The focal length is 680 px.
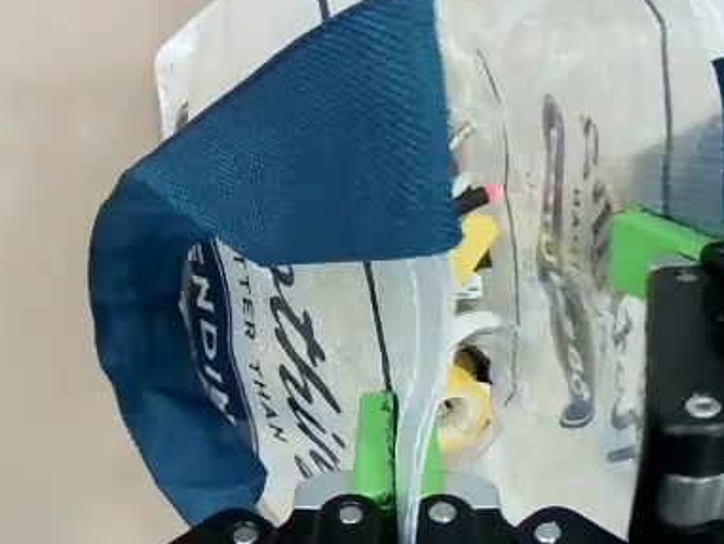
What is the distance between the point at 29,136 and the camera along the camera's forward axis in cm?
35.1

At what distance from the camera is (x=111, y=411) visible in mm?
379

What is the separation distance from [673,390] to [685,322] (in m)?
0.023

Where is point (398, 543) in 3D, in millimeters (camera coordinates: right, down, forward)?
(5, 46, 109)

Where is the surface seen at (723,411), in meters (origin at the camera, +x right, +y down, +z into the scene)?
(0.044, 0.018, 0.076)

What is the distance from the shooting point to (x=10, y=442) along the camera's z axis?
365 millimetres

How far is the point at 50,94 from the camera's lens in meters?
0.351

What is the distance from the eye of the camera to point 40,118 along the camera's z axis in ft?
1.153

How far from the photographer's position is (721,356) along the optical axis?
8.8 cm

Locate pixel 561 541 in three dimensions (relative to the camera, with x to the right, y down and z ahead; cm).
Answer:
(3.0, 4.1, 9.6)

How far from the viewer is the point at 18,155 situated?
13.80 inches

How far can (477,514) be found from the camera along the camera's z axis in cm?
10.7

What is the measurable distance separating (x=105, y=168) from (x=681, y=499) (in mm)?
352

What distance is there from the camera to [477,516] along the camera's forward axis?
10.7cm
